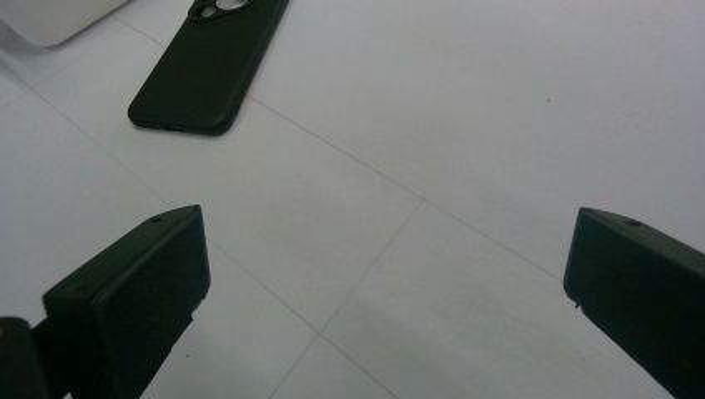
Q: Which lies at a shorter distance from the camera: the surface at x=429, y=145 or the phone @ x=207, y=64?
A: the surface at x=429, y=145
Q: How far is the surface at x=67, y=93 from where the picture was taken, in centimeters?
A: around 28.0 cm
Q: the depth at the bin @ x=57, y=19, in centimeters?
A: around 29.4 cm
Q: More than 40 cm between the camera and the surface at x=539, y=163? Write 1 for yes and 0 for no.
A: 0
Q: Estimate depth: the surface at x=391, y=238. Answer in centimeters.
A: around 20.0 cm
